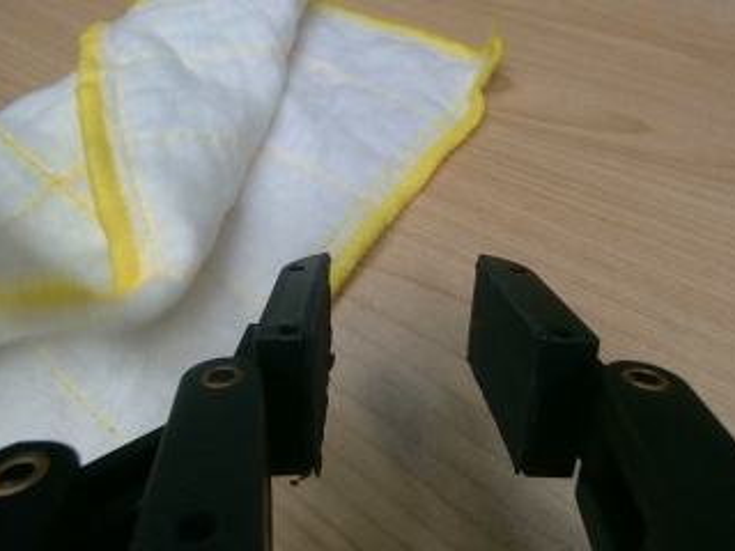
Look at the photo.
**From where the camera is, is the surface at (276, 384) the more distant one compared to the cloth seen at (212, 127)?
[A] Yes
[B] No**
[B] No

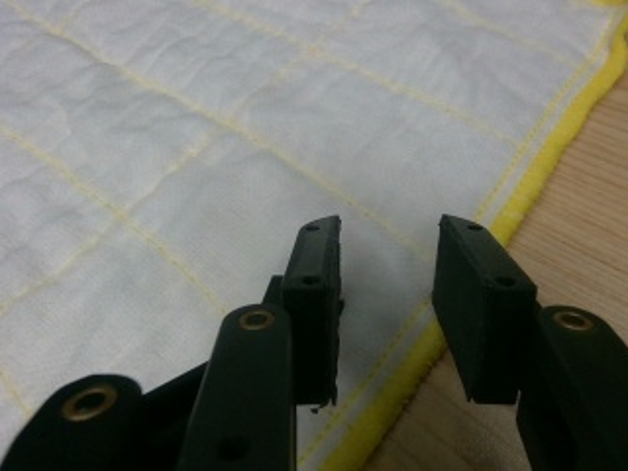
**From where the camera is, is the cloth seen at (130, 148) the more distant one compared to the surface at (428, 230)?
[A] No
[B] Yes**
[B] Yes

